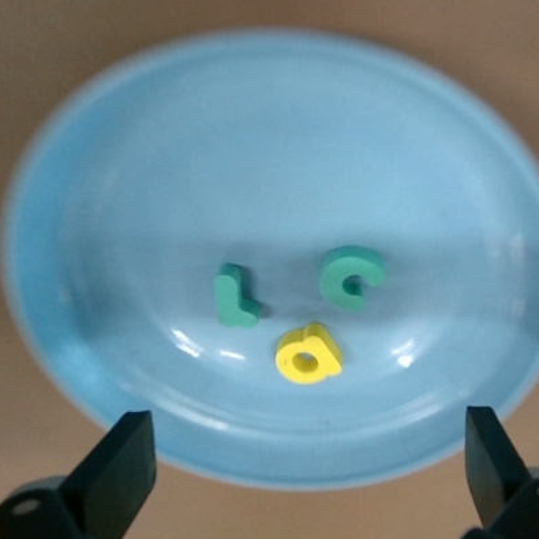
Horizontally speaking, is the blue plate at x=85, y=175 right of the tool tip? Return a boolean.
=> False
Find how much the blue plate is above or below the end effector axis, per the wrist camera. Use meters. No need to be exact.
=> Up by 0.08m
